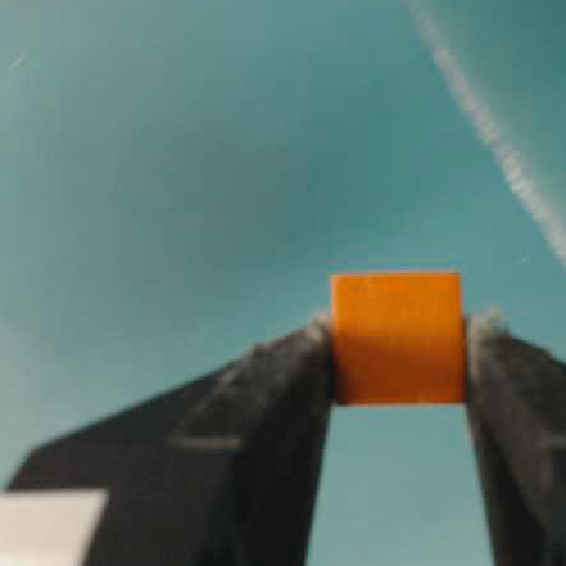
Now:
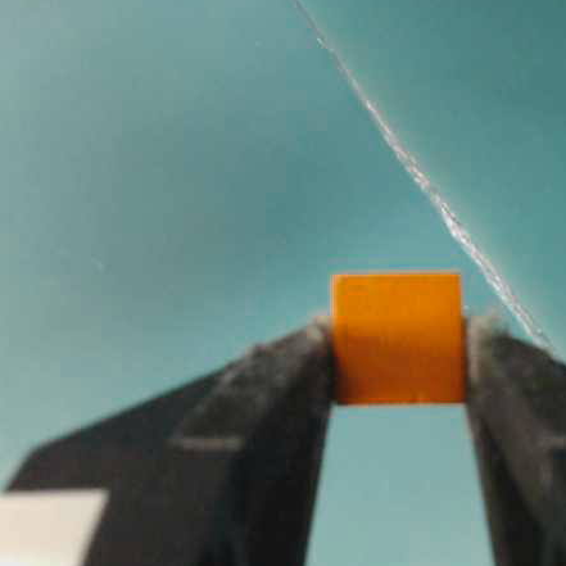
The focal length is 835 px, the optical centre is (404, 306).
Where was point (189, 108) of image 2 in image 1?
[258, 56]
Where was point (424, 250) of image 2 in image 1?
[483, 205]
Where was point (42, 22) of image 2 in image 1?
out of view
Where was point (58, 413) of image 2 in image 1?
[119, 346]
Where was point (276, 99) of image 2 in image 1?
[344, 51]
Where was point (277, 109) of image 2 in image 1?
[344, 61]
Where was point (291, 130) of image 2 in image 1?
[358, 82]
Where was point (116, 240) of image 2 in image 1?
[181, 180]
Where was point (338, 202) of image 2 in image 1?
[400, 153]
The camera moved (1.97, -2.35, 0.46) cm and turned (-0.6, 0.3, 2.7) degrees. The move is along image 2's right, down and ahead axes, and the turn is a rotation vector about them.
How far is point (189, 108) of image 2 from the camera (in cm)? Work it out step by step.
Match in image 1: (258, 56)
Lens distortion: small
With the camera's turn undone = (258, 56) rotated by (0.6, -0.3, -2.7) degrees = (241, 53)
Disparity in y = 53 − 108 = -55 px
Pixels from centre = 53 − 306 = -253 px
Depth = (focal length × move down − pixels from centre × move ahead) / disparity = (835 × (-2.35) − (-253) × 0.46) / (-55) = (-1962.25 − (-116.38)) / (-55) = -1845.87 / (-55) = 33.6 cm
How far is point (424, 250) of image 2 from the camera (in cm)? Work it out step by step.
Match in image 1: (483, 205)
Lens distortion: small
With the camera's turn undone = (483, 205) rotated by (0.6, -0.3, -2.7) degrees = (474, 193)
Disparity in y = 193 − 250 = -57 px
Pixels from centre = 193 − 306 = -113 px
Depth = (focal length × move down − pixels from centre × move ahead) / disparity = (835 × (-2.35) − (-113) × 0.46) / (-57) = (-1962.25 − (-51.98)) / (-57) = -1910.27 / (-57) = 33.5 cm
